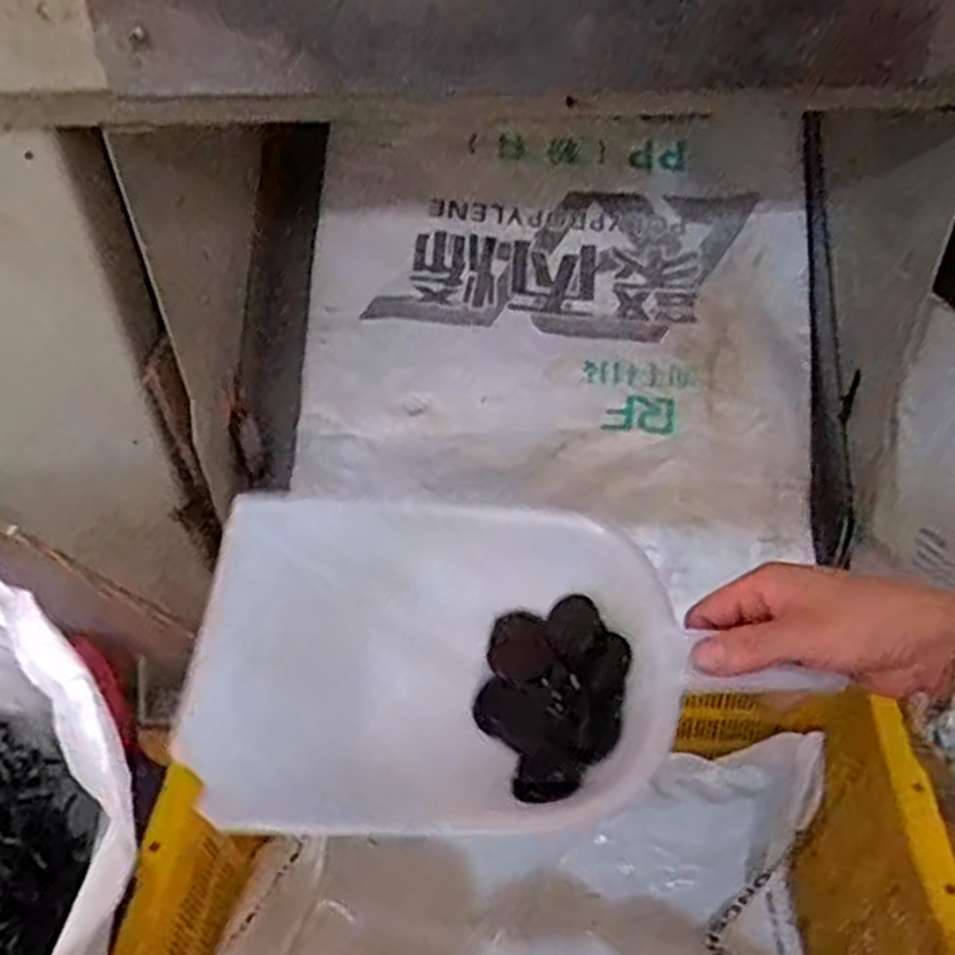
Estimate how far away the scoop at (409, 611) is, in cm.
49.6
